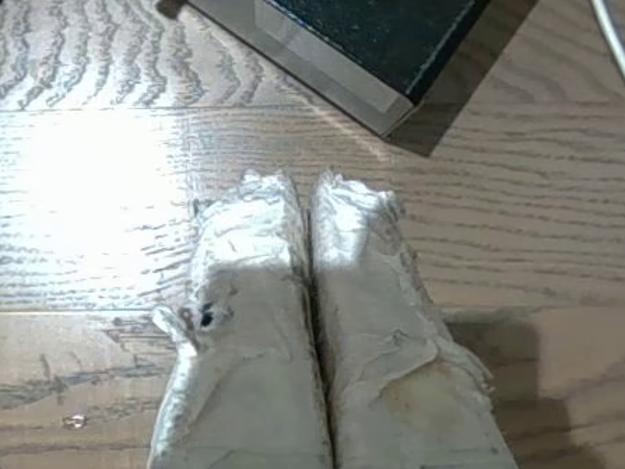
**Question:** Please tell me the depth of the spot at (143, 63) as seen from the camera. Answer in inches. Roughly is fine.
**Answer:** 23

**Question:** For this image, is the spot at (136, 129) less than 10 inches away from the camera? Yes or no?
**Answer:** no

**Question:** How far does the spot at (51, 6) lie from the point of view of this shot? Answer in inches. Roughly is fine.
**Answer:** 23

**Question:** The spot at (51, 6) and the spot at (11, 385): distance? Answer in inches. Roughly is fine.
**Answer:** 10

